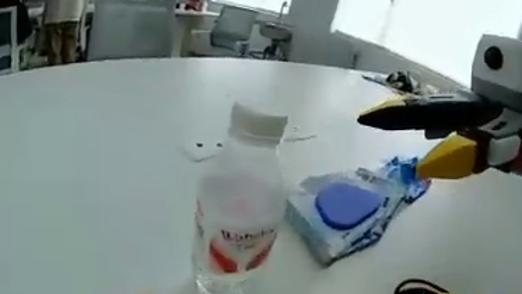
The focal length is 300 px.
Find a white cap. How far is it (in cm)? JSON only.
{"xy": [251, 125], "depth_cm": 15.5}
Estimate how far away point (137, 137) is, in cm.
41.5
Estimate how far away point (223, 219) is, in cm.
17.0
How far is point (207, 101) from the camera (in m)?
0.61
